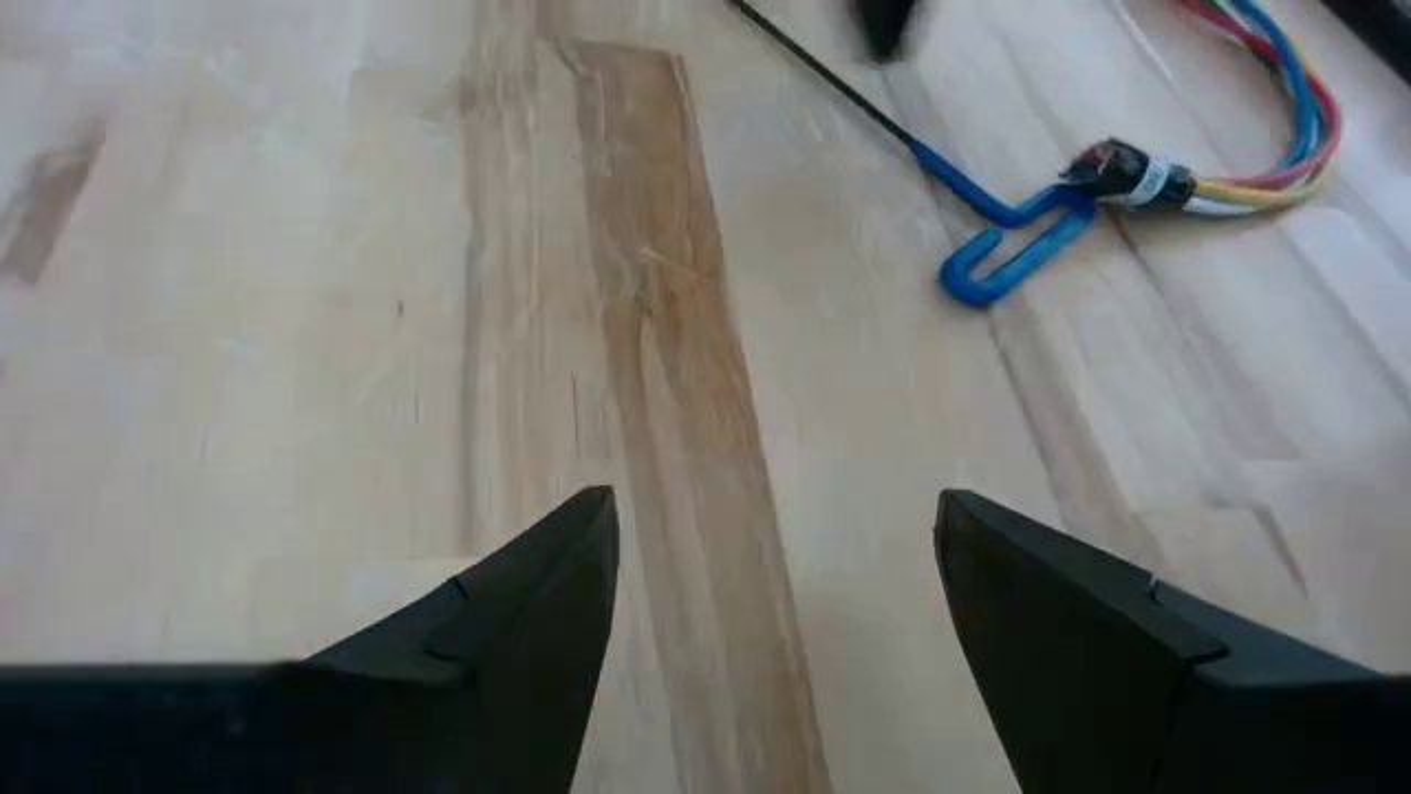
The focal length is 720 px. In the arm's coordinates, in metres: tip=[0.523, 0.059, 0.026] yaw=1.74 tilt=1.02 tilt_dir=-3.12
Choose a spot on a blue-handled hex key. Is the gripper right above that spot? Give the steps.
Blue-handled hex key: pixel (1004, 230)
Spot straight below the gripper: (739, 591)
Offset right in the image ≈ 0.082 m
Offset up in the image ≈ 0.117 m
Image right, in the arm's axes = (cos(yaw), sin(yaw)) = (cos(1.74), sin(1.74)) = (-0.168, 0.986)
Image up, in the arm's axes = (-sin(yaw), cos(yaw)) = (-0.986, -0.168)
Move = offset right · image right + offset up · image up = 0.082 · (-0.168, 0.986) + 0.117 · (-0.986, -0.168) = (-0.129, 0.061) m
Goal = tip + move = (0.523, 0.059) + (-0.129, 0.061) = (0.394, 0.120) m
Length of the move = √((-0.129)² + 0.061²) = 0.143 m
Lined up (within 0.02 m)? 0.143 ≥ 0.02, so no
